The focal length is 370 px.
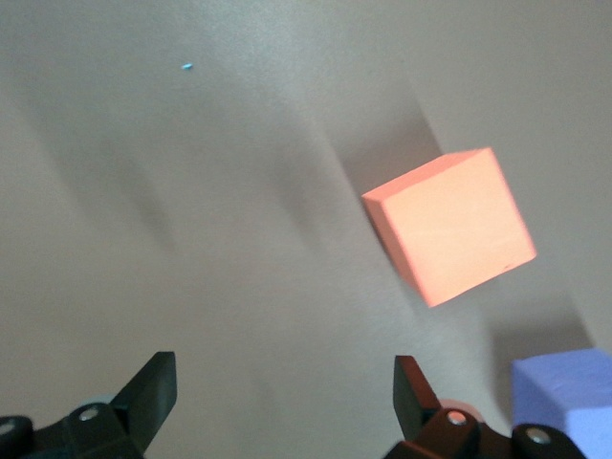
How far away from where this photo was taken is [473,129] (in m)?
0.236

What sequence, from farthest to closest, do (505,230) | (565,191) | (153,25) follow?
(565,191) > (153,25) > (505,230)

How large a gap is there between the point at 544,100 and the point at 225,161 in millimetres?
207

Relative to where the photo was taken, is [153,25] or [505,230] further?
[153,25]

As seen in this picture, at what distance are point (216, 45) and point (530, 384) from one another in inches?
11.55

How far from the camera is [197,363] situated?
0.840 feet

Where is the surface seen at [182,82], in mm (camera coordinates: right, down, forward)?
(-79, -94, 228)

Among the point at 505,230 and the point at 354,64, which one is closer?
the point at 505,230

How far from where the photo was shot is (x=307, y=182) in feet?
0.784

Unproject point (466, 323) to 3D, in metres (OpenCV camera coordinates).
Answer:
(0.109, 0.062, 0.256)

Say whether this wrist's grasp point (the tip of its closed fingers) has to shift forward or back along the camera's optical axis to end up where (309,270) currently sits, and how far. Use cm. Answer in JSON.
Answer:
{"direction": "forward", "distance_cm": 8.4}

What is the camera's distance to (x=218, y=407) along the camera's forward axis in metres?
0.261

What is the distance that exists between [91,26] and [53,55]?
0.030 m

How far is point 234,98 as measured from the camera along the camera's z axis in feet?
0.756

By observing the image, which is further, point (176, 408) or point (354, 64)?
point (176, 408)

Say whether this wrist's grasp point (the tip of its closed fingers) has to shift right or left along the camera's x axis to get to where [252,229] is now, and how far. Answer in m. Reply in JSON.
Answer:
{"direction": "left", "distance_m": 0.026}

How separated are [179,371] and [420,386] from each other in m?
0.190

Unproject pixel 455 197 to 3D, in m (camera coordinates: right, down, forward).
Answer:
(0.076, -0.019, 0.191)

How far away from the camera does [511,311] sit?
0.837 feet

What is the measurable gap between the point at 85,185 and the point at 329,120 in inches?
6.37

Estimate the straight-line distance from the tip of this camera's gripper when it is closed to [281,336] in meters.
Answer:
0.091

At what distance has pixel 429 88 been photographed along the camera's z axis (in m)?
0.232

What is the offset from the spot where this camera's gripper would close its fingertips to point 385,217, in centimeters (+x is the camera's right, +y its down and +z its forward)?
(5.1, -7.1, 3.2)

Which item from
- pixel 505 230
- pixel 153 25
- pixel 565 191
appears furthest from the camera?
pixel 565 191

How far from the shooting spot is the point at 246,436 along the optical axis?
26.5 cm

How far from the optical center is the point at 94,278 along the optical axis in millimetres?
246

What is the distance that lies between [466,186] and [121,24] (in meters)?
0.222
